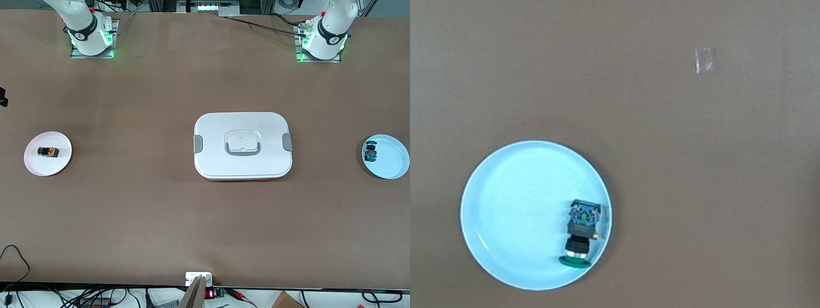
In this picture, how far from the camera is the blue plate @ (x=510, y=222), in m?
0.598
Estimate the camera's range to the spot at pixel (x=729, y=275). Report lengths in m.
0.595
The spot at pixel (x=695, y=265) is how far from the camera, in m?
0.596
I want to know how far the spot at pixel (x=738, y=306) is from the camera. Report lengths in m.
0.597
